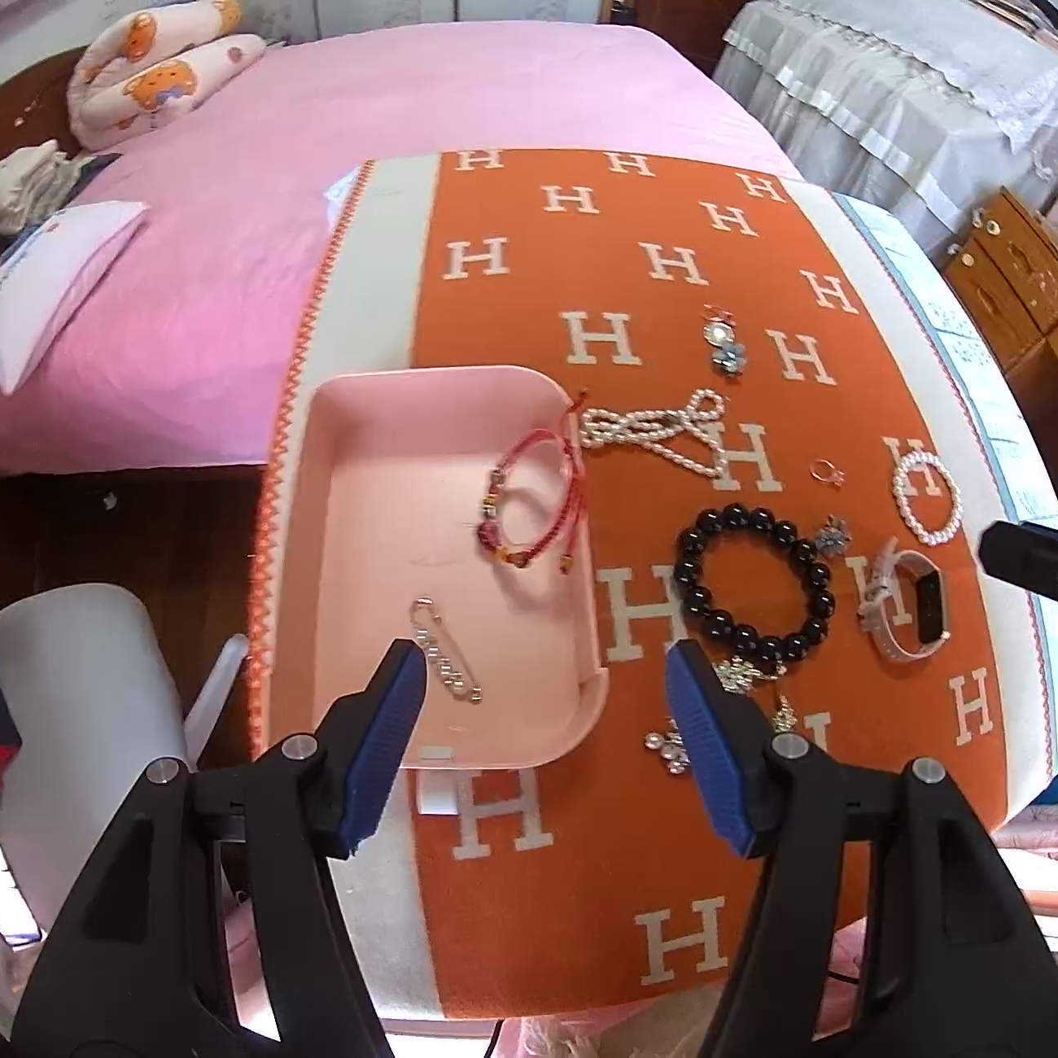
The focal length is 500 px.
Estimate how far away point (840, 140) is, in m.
1.038
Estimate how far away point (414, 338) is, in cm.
30.2
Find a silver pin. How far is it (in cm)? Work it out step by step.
Position in the image: (443, 651)
Edges: (413, 601), (469, 702)
Span in pixels = sqrt((469 - 413)^2 + (702 - 601)^2) = 115 px
Physical span: about 5.5 cm
Distance = focal length * physical span / span in pixels = 500 * 5.5 / 115 = 23.9 cm
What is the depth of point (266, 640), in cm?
21.6
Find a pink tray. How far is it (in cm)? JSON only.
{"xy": [430, 455], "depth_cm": 26.4}
